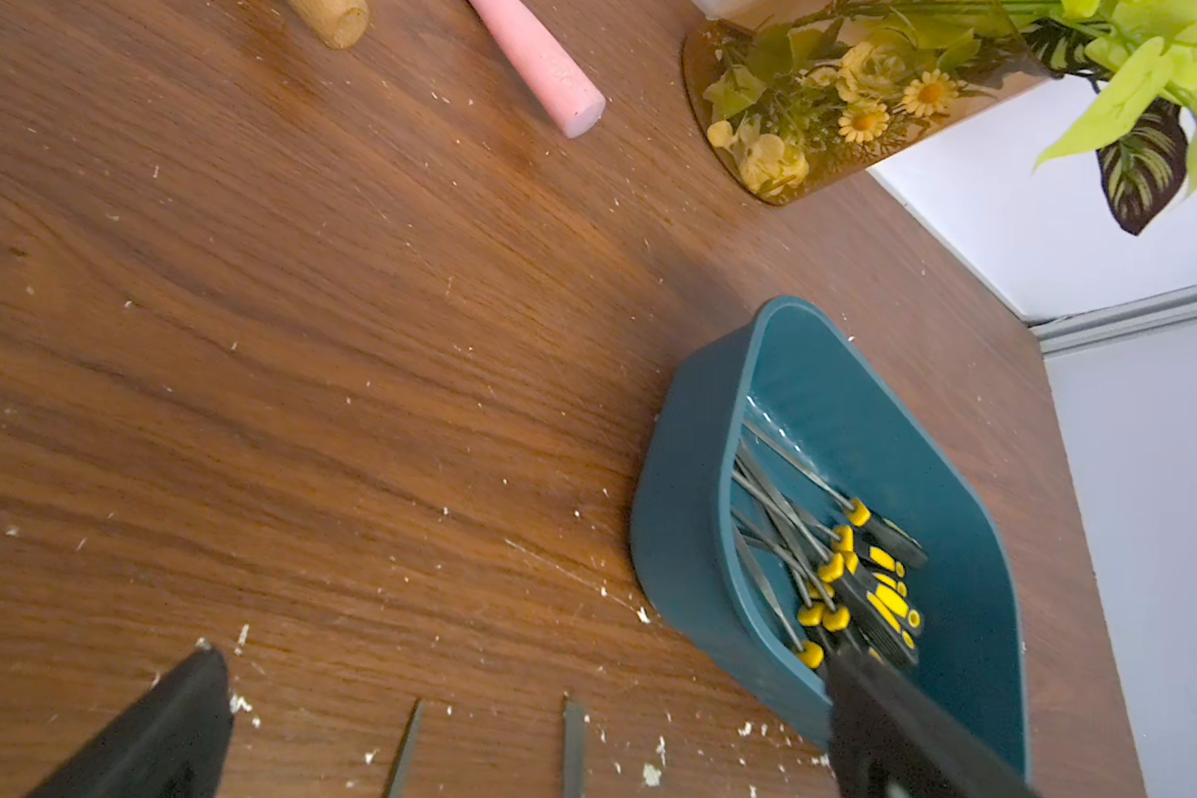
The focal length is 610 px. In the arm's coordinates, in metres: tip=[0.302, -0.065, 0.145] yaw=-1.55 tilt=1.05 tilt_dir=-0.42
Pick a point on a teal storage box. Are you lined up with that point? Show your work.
Teal storage box: at (685, 527)
Going straight down, the gripper lands at: (273, 643)
Gap right in the image ≈ 0.139 m
Gap up in the image ≈ 0.037 m
Image right, in the arm's axes = (cos(yaw), sin(yaw)) = (cos(-1.55), sin(-1.55)) = (0.021, -1.000)
Image up, in the arm's axes = (-sin(yaw), cos(yaw)) = (1.000, 0.021)
Move = gap right × image right + gap up × image up = 0.139 × (0.021, -1.000) + 0.037 × (1.000, 0.021) = (0.040, -0.138) m
Goal = tip + move = (0.302, -0.065) + (0.040, -0.138) = (0.342, -0.203) m
Distance to move = √(0.040² + (-0.138)²) = 0.144 m
Lined up (within 0.02 m)? 0.144 ≥ 0.02, so no
